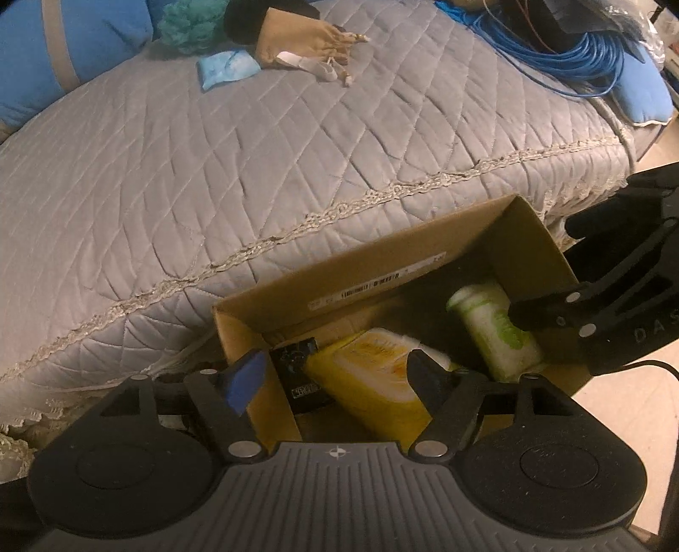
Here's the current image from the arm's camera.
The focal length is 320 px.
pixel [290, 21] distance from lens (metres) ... 0.31
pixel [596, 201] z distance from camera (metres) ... 0.41
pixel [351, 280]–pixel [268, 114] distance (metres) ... 0.20
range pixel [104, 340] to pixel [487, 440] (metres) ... 0.30
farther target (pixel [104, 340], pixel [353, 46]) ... pixel [353, 46]
